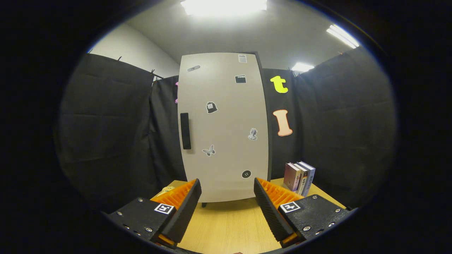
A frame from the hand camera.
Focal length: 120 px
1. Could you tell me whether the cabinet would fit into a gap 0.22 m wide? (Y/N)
N.
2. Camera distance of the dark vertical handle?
0.403 m.
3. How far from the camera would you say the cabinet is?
0.438 m.
